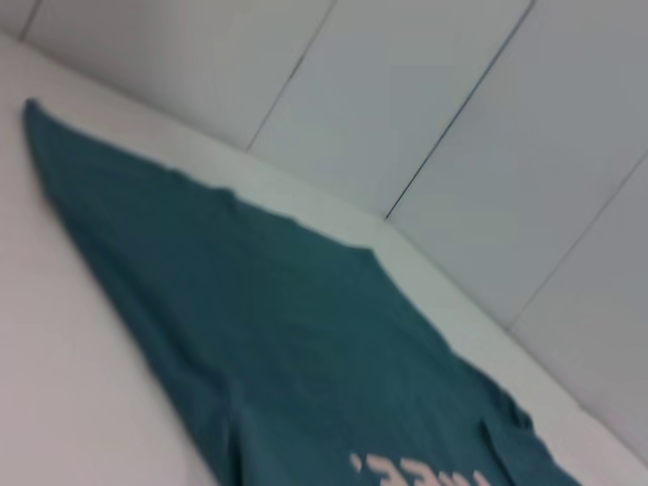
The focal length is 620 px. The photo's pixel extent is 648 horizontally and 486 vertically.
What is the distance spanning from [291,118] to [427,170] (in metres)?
0.352

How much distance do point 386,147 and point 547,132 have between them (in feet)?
1.007

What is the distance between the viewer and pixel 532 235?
1.114 metres

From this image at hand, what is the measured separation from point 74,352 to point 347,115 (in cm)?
90.4

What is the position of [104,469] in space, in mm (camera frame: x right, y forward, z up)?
(-101, 296, -106)

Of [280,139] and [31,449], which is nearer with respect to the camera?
[31,449]

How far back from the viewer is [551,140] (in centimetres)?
113.9

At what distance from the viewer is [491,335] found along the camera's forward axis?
1.013 metres

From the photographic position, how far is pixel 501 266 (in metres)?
1.140

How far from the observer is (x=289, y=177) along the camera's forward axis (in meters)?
1.149

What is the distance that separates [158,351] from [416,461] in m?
0.218

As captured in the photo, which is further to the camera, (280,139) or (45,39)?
(280,139)

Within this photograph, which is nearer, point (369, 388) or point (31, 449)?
point (31, 449)

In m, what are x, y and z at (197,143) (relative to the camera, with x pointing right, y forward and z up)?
(-0.188, 0.970, 0.163)

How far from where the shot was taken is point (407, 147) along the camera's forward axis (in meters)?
1.292

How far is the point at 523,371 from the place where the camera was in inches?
36.83

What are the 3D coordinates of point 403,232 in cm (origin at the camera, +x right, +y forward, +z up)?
(18.5, 132.6, 3.2)

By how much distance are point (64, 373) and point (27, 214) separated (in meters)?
0.180

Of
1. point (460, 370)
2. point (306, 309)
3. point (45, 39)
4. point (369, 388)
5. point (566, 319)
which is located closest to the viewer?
point (369, 388)

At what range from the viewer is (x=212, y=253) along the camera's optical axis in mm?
603

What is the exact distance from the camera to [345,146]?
4.002 feet

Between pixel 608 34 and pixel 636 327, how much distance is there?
20.94 inches

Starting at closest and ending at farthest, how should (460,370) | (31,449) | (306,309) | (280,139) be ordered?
(31,449) → (306,309) → (460,370) → (280,139)
